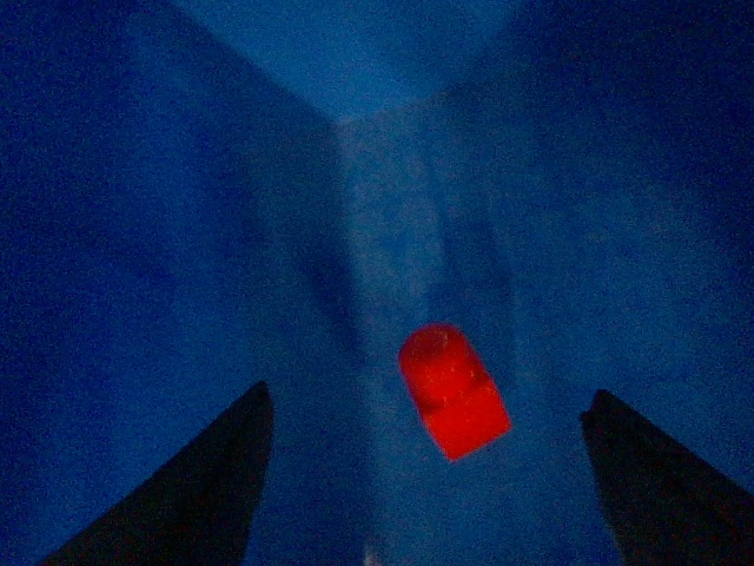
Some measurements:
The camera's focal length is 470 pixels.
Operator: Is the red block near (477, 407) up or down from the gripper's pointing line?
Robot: The gripper should go down.
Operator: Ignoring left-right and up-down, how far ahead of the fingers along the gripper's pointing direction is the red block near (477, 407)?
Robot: Still 51 mm.
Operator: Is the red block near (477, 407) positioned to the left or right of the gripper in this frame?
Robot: Right, judging by the image.
